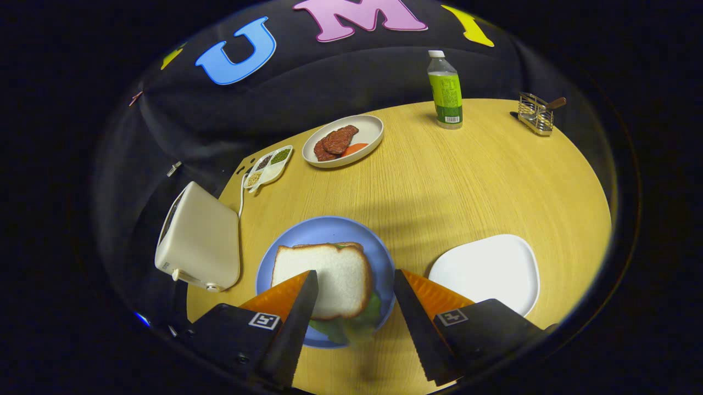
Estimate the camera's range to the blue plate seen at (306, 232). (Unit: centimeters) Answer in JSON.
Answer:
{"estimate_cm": 26.3}
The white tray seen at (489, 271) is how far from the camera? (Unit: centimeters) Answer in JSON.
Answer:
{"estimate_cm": 14.9}
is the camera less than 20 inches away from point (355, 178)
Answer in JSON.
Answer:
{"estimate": true}
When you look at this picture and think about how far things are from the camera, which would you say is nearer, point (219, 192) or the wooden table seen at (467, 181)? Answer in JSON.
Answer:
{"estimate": "wooden table seen at (467, 181)"}
